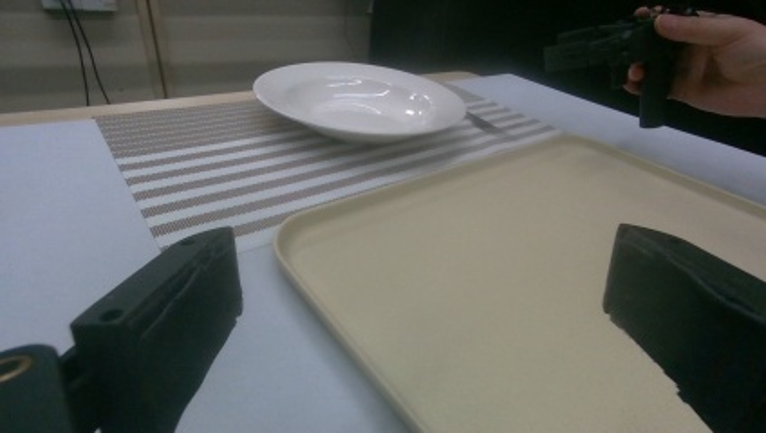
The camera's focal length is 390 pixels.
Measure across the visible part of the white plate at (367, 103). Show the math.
Physical size ~ 20.4 cm
Edge pixels: (262, 102), (463, 102)
Size in pixels = 463 - 262 = 201 px
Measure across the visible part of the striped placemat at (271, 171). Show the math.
Physical size ~ 36.3 cm
Edge pixels: (131, 187), (520, 145)
Size in pixels = sqrt((520 - 131)**2 + (187 - 145)**2) = 391 px
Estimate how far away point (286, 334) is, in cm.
19.0
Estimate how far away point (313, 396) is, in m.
0.166
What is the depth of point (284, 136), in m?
0.371
